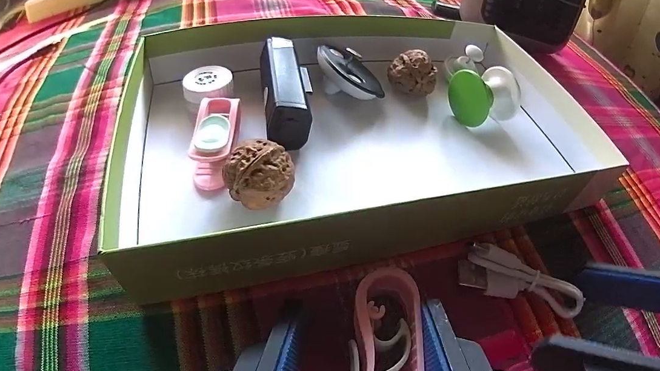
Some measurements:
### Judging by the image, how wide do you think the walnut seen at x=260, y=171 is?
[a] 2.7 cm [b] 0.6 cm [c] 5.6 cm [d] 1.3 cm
[a]

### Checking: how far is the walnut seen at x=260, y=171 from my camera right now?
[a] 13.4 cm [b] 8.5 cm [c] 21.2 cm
[a]

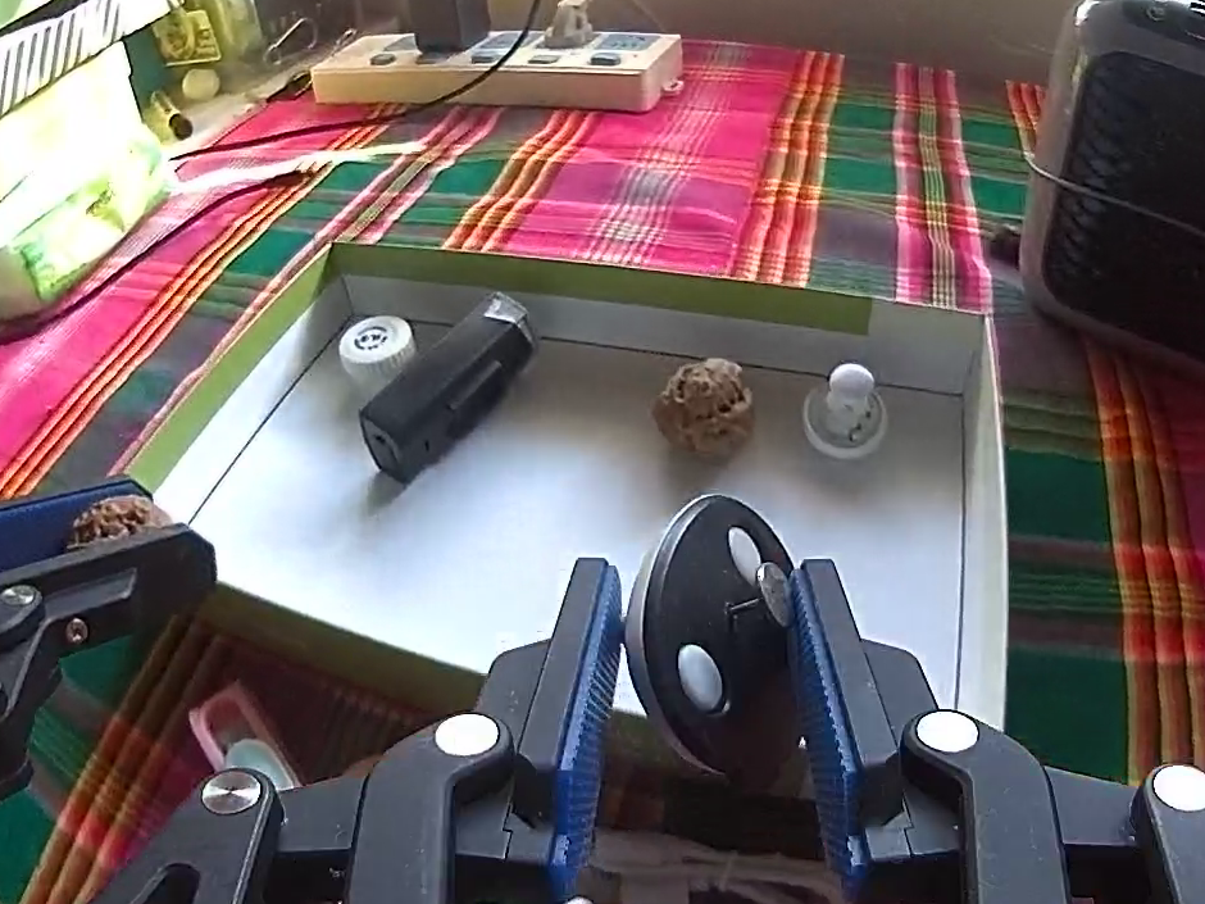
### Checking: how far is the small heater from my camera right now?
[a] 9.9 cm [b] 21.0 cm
[b]

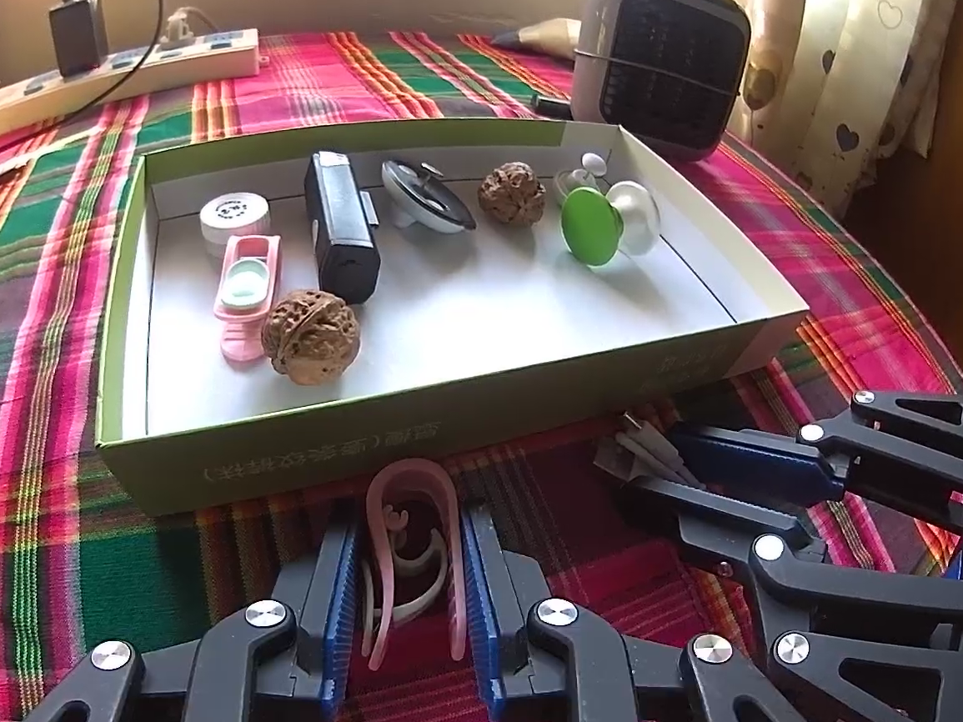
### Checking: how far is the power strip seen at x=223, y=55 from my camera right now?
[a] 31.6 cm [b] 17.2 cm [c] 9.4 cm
[a]

